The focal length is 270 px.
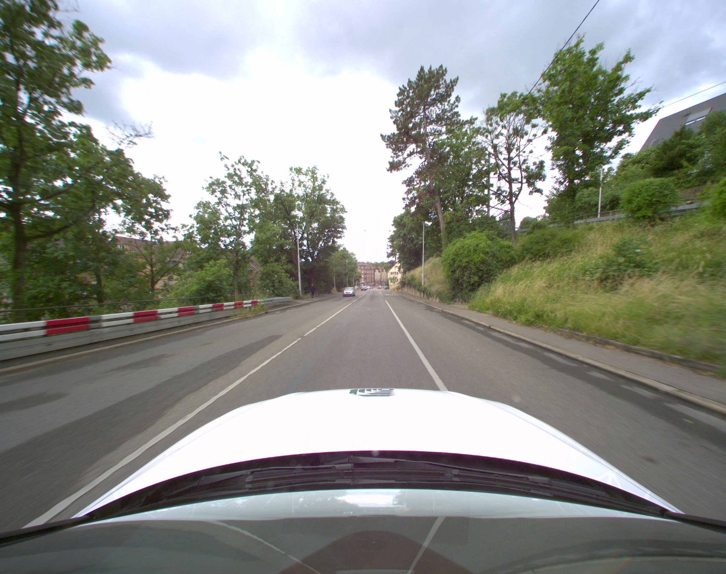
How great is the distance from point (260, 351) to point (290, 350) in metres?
0.65

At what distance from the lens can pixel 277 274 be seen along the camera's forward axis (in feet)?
82.7

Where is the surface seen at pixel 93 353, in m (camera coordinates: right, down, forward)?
(-6.53, 1.59, 6.45)

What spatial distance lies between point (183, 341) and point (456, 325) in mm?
9093

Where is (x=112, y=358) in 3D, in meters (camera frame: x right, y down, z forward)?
(-5.55, 1.57, 5.89)

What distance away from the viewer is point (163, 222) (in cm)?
1855

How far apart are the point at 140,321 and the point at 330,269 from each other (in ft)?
143

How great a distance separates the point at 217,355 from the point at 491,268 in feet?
58.2

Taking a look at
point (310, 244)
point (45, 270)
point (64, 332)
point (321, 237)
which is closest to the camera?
point (64, 332)

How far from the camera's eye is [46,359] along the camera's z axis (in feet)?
18.4

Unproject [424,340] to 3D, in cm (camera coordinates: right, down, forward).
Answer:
(156, 149, 753)

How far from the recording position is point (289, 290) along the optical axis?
30355mm

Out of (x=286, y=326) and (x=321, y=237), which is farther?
(x=321, y=237)

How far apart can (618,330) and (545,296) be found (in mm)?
4081

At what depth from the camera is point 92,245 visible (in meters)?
18.7

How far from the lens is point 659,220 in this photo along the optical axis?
47.4 feet

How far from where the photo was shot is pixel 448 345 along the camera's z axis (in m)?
6.85

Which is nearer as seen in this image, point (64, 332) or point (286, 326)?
point (64, 332)

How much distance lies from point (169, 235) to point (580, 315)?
30.6m

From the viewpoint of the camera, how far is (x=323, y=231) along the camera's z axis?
1630 inches

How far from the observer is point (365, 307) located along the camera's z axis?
1888cm

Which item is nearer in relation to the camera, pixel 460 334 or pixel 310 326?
pixel 460 334

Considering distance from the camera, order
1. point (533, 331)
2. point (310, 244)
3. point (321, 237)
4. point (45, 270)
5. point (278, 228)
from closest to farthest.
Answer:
point (533, 331) → point (45, 270) → point (278, 228) → point (310, 244) → point (321, 237)
